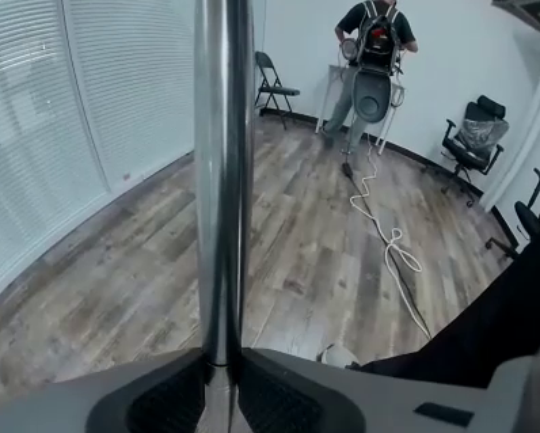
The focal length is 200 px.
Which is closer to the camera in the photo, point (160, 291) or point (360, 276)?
point (160, 291)

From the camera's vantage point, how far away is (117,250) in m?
0.65

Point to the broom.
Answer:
(224, 135)

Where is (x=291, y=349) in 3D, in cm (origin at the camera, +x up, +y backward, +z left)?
(-37.1, -51.6, -7.5)

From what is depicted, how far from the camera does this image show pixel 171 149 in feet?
4.10

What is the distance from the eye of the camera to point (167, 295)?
0.56 meters

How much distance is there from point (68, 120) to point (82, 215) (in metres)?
0.44

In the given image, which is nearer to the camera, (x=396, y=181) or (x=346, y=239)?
(x=346, y=239)

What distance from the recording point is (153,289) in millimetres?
561

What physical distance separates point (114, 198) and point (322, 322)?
1.11 metres

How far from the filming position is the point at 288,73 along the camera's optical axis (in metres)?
2.21

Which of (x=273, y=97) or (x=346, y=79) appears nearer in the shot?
(x=346, y=79)

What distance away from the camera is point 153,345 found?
0.43 metres

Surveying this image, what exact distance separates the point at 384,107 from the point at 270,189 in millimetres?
1175

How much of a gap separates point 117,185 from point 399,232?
1522mm

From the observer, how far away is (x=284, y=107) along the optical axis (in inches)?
98.03

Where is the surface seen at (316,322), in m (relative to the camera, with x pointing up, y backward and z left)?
(-0.323, -0.597, -0.158)

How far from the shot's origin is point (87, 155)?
705mm
